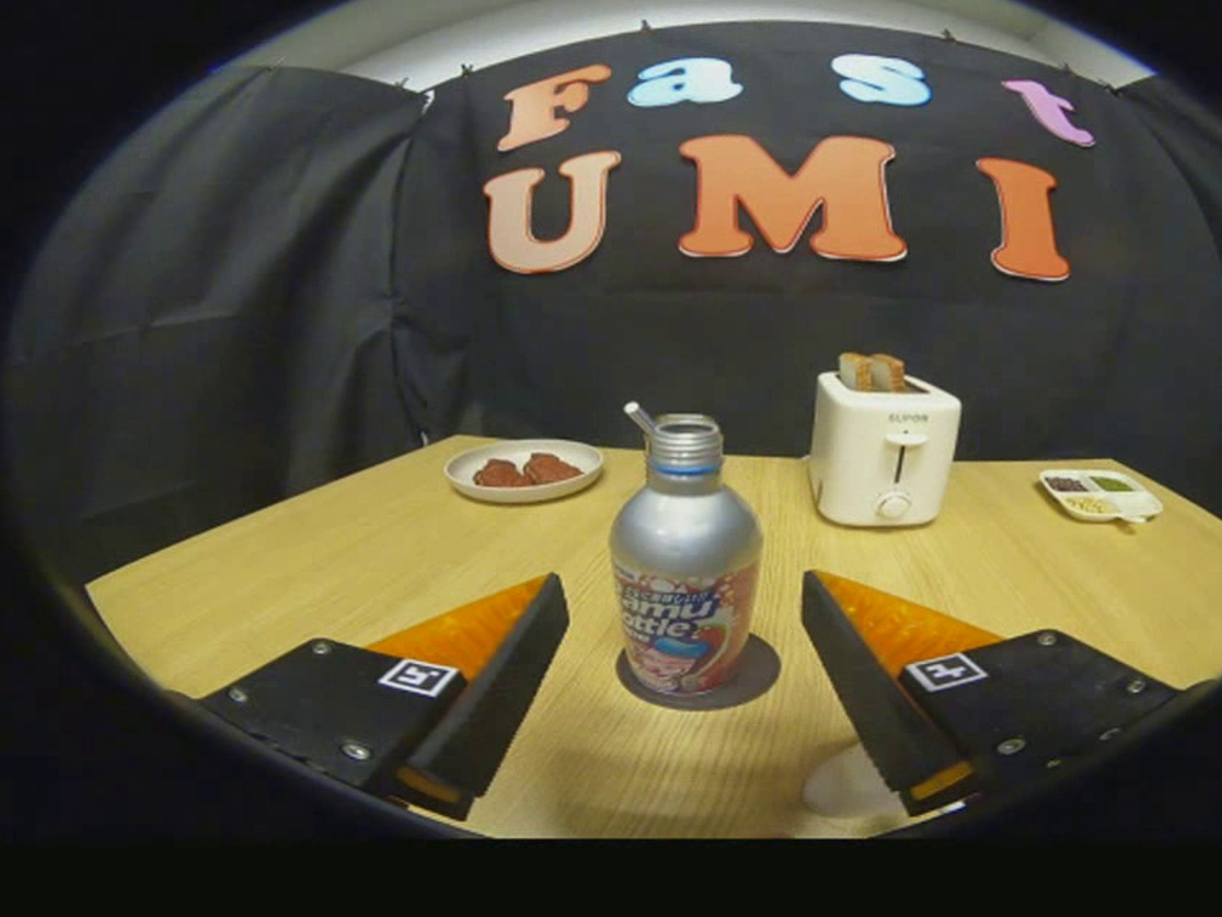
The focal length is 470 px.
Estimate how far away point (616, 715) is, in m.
0.23
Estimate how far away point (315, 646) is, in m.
0.07
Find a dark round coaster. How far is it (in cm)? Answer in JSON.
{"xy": [765, 682], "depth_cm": 24.2}
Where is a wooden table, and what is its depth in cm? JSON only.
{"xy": [311, 558], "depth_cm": 37.9}
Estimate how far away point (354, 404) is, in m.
1.03
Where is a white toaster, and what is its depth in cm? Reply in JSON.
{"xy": [883, 452], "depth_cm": 43.6}
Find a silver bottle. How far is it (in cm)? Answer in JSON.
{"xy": [687, 558], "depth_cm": 19.5}
